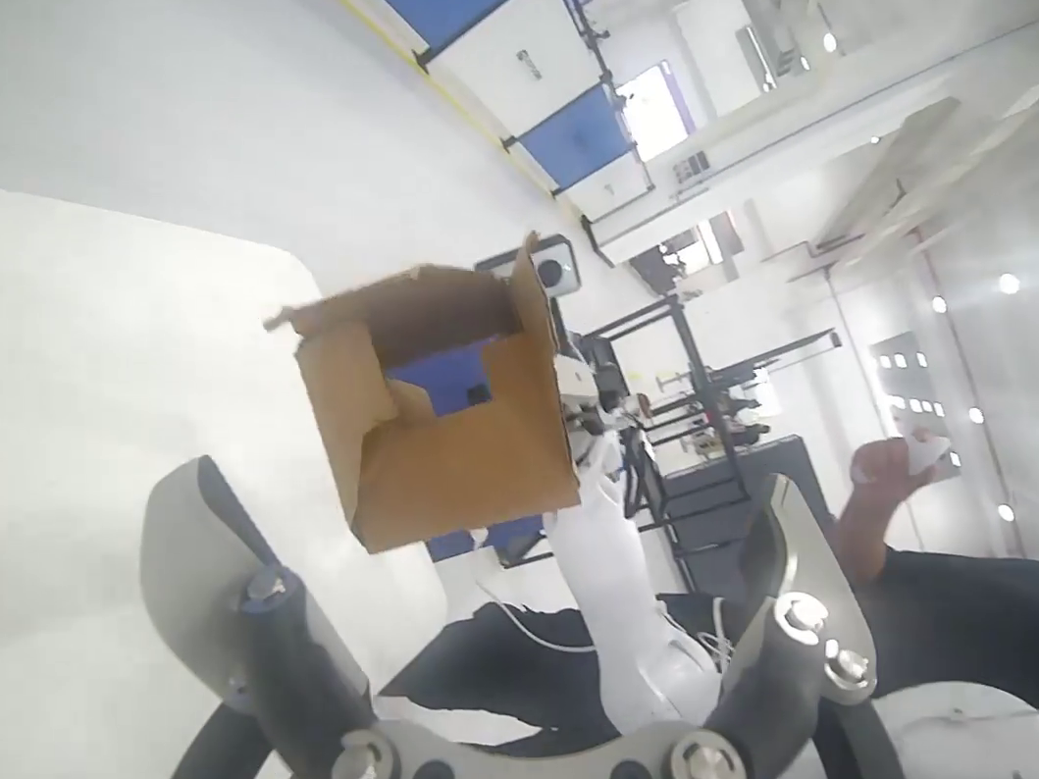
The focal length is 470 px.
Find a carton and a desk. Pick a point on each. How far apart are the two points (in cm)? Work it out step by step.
Carton: at (461, 461), depth ≈ 16.2 cm
Desk: at (77, 332), depth ≈ 39.6 cm
Offset across the image ≈ 40.5 cm
Depth offset = 39.6 - 16.2 = 23.4 cm
Total distance = sqrt(offset across the image^2 + depth offset^2) = sqrt(40.5^2 + 23.4^2) = 46.8 cm
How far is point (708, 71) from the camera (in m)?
5.073
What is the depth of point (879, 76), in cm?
385.9
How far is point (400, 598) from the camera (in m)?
0.638
